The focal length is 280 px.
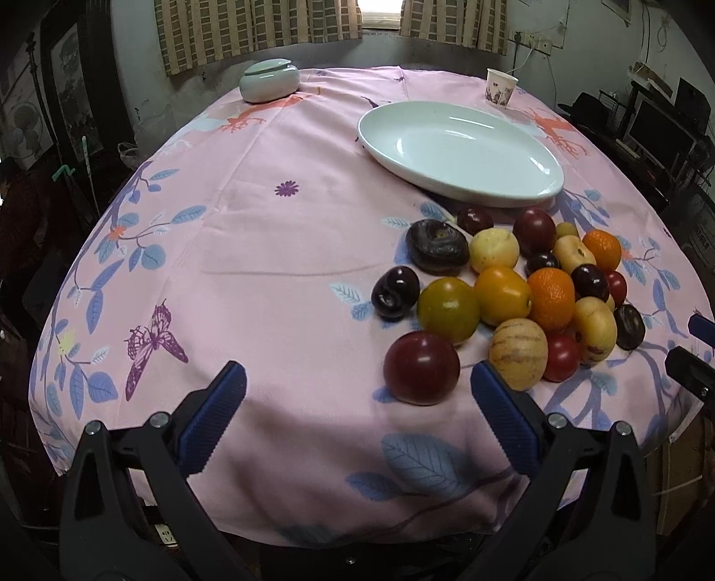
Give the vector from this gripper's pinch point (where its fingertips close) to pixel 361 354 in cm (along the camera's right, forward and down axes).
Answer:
(0.2, 2.8, 0.7)

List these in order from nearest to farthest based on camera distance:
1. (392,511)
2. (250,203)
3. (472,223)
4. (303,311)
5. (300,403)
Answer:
(392,511)
(300,403)
(303,311)
(472,223)
(250,203)

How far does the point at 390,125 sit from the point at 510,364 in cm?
32.3

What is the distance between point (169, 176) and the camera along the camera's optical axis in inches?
11.46

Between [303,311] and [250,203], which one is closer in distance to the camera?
[303,311]

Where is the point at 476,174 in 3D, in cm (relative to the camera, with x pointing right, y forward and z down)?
(13.2, 26.8, -12.2)

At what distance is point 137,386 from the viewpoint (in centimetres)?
13.0

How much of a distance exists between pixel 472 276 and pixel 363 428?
0.130m

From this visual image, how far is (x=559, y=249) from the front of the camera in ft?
0.589

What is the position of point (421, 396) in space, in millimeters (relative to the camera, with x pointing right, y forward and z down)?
(30, 121, 53)

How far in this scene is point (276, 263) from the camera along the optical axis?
0.203 meters

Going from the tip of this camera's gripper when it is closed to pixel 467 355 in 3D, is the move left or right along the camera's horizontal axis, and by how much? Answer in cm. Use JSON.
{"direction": "right", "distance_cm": 6.7}

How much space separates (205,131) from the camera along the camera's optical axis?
0.387 m

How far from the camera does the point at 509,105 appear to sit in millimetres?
457

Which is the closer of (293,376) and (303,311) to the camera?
(293,376)

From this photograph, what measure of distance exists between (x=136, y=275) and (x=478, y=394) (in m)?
0.276

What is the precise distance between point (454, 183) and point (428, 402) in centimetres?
16.8

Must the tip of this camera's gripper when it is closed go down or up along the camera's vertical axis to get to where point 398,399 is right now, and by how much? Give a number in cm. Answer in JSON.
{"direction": "down", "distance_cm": 2.7}

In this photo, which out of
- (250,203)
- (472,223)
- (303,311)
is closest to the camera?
(303,311)

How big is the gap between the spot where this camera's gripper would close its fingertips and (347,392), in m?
0.026

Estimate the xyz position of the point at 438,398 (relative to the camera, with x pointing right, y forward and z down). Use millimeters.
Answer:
(39, 122, 56)

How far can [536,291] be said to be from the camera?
0.478 ft

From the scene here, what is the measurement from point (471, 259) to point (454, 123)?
0.279m

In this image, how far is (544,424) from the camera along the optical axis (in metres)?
0.060

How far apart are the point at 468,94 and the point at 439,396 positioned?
2.148 feet

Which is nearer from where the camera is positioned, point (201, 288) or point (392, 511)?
point (392, 511)

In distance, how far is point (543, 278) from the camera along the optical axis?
147mm
